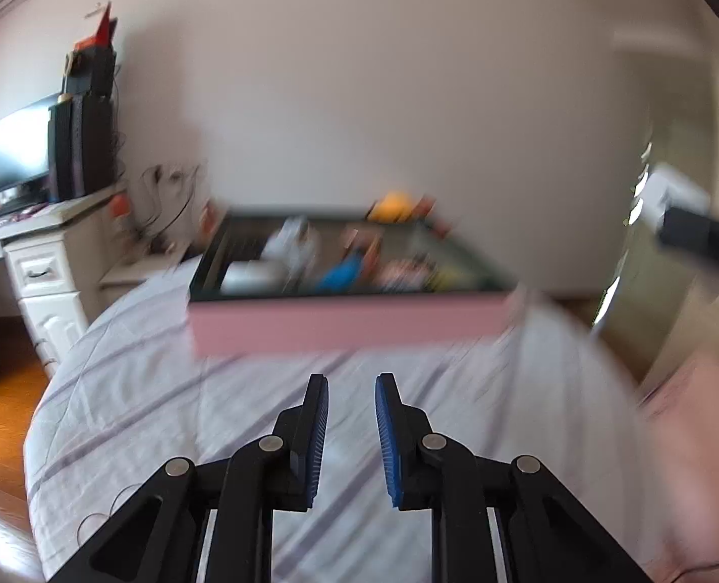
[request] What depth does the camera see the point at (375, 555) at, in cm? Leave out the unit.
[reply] 10
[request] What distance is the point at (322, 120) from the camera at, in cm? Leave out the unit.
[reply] 116
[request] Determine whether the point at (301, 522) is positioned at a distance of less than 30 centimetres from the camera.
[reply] Yes
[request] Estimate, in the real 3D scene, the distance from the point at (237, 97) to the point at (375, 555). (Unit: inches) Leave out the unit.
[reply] 54
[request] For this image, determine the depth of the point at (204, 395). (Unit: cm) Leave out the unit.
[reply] 18
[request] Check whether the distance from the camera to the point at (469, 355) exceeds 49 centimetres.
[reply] No
